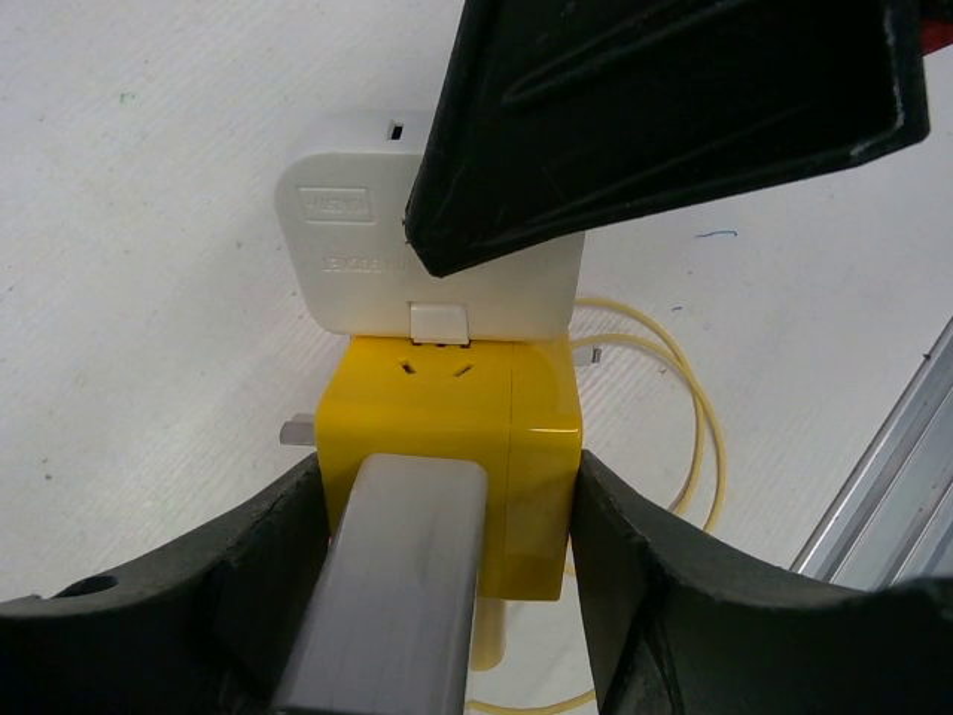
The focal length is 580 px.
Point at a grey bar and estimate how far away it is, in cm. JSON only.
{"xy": [381, 647], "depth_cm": 8.7}
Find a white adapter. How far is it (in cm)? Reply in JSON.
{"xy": [343, 194], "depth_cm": 11.2}
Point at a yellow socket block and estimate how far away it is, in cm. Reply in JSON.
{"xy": [495, 405], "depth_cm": 12.6}
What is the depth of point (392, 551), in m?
0.10
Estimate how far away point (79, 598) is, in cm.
6.7
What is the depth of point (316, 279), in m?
0.13
